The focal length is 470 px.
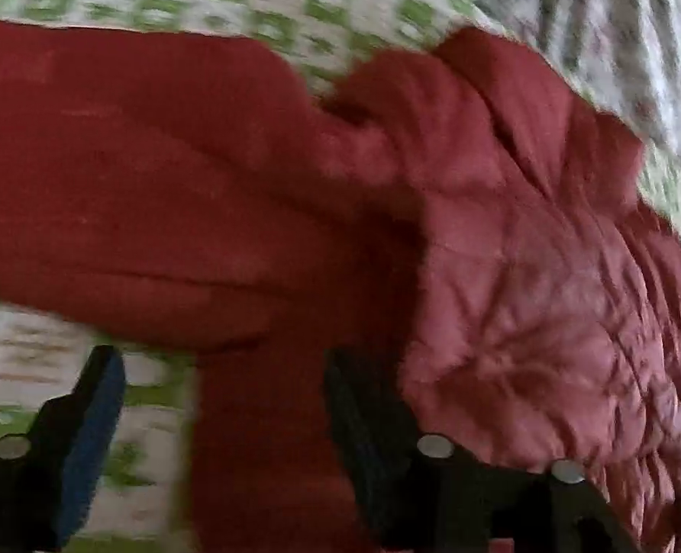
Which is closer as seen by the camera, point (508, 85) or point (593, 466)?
point (593, 466)

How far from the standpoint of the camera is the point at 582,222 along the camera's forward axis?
253 mm

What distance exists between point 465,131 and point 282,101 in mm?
119

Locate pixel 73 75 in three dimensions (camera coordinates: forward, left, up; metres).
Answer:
(0.182, 0.123, 0.096)

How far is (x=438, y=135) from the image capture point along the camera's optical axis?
244 millimetres

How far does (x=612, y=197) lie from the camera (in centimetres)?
36.9

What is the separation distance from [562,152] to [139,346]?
0.344 metres

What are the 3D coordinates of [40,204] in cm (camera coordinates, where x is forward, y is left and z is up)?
(14.8, 11.0, 2.6)

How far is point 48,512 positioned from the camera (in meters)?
0.058

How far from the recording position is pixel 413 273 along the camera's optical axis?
0.181 metres

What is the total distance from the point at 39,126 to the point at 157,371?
0.115 m

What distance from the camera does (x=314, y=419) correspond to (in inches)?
6.38

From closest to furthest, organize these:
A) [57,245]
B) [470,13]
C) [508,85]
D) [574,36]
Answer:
[57,245]
[508,85]
[470,13]
[574,36]

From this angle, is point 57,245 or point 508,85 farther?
point 508,85

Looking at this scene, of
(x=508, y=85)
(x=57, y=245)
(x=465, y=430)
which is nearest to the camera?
(x=57, y=245)

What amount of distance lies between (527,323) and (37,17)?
0.336m

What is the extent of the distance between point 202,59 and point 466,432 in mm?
204

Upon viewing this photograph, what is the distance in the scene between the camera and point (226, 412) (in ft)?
0.528

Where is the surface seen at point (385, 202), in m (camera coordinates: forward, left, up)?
(0.192, -0.019, 0.030)

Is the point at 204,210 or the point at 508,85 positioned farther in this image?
the point at 508,85

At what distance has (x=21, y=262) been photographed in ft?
0.456

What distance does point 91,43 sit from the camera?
0.195 meters

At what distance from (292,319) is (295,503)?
0.226 feet
